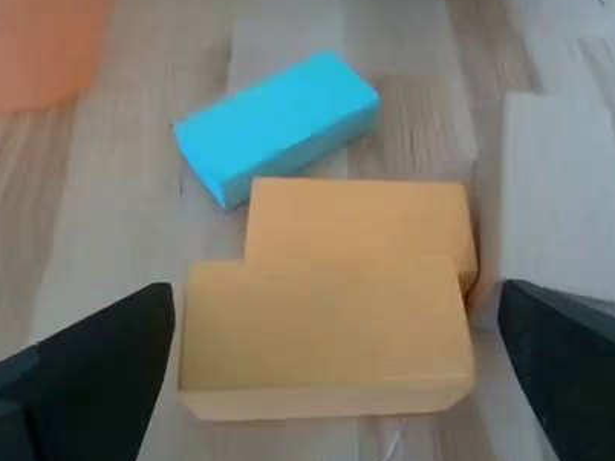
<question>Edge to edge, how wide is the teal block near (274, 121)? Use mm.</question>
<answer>To grasp the teal block near (274, 121), the gripper must open about 32 mm.</answer>
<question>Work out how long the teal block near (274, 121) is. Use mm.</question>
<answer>The true length of the teal block near (274, 121), not its pixel size, is 64 mm.</answer>
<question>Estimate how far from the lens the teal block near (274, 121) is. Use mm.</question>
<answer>The depth of the teal block near (274, 121) is 158 mm.</answer>
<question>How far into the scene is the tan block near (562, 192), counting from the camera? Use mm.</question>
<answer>The tan block near (562, 192) appears at a camera distance of 124 mm.</answer>
